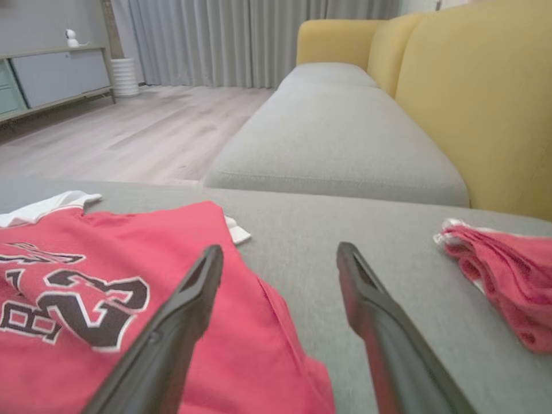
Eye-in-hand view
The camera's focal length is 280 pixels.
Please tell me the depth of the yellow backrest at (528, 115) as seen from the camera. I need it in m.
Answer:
0.461 m
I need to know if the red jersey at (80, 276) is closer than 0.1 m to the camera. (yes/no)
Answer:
No
